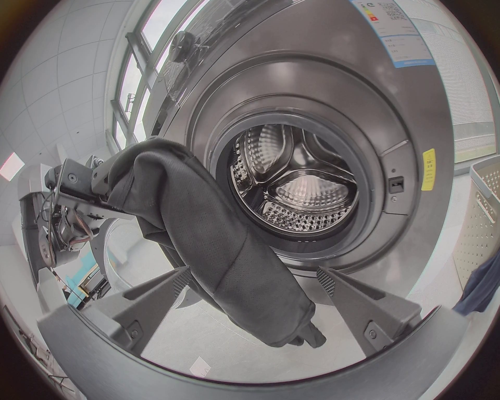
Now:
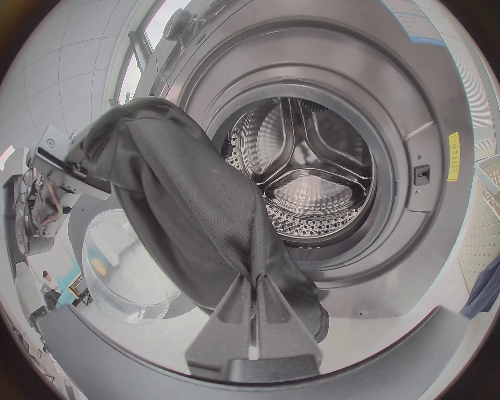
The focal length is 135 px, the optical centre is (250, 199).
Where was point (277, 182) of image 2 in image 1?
[279, 181]
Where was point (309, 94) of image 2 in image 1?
[299, 123]
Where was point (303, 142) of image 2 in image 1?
[301, 144]
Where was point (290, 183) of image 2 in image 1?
[291, 182]
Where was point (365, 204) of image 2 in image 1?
[353, 205]
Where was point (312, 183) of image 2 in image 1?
[311, 182]
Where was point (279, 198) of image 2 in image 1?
[281, 195]
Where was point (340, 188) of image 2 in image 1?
[338, 186]
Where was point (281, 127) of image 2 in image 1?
[281, 131]
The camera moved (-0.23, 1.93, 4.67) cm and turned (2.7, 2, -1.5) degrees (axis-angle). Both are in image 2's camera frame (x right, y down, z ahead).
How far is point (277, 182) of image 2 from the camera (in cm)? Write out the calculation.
Match in image 1: (279, 181)
Lens distortion: small
With the camera's turn undone = (279, 181) rotated by (-2.7, -2, 1.5) degrees = (274, 188)
Disparity in y = 188 - 182 = 6 px, too small to triangulate
Estimated depth ≈ 53.0 cm
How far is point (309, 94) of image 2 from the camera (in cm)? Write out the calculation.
Match in image 1: (299, 123)
Lens distortion: too large to triangulate
Estimated depth ≈ 10.6 cm
